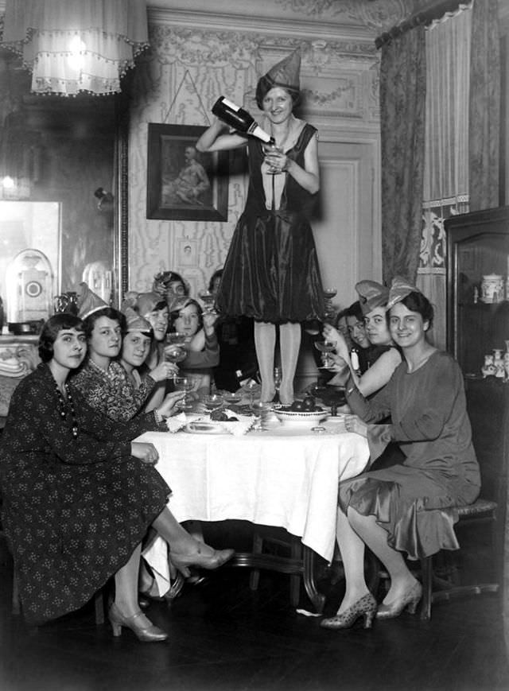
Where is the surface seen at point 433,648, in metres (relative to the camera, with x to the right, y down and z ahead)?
(0.67, 1.13, 3.39)

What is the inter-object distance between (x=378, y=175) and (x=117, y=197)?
6.37ft

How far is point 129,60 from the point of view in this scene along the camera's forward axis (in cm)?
430

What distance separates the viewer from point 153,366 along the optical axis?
178 inches

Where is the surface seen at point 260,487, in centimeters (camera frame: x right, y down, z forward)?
(2, 57, 365)

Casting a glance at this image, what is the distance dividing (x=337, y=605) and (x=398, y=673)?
0.80 metres

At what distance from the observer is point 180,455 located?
12.0 feet

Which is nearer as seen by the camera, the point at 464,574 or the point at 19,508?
the point at 19,508

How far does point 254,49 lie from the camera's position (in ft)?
21.1

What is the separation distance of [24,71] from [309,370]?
284 centimetres

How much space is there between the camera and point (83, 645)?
3.46 m

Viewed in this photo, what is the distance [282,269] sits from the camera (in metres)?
4.50

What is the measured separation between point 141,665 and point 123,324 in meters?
1.48

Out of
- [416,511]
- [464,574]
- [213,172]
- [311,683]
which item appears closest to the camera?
[311,683]

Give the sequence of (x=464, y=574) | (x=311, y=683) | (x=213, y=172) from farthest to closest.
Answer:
(x=213, y=172), (x=464, y=574), (x=311, y=683)

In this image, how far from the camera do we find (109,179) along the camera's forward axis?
20.7 ft

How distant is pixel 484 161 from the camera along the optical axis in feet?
17.3

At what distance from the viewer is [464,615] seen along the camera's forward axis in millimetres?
3756

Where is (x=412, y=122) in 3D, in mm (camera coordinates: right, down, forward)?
(1060, -1496, 6121)

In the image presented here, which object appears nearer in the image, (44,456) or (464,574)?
(44,456)

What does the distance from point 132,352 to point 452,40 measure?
3085 millimetres

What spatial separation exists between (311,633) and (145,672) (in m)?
0.72

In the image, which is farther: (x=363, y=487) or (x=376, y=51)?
(x=376, y=51)
